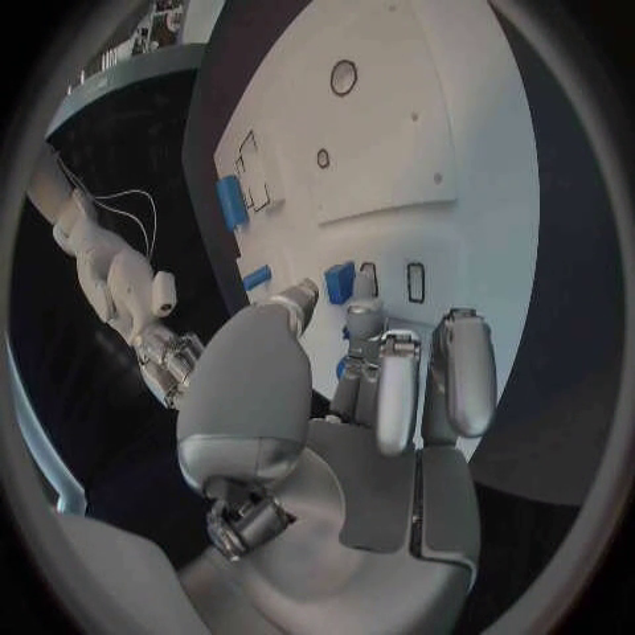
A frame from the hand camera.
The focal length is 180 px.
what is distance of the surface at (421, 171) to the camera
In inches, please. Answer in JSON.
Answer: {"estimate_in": 3.3}
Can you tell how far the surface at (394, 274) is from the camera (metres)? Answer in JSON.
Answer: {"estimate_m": 0.125}
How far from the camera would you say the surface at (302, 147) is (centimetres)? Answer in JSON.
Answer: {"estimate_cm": 13.1}
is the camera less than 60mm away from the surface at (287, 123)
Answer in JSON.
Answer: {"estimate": false}
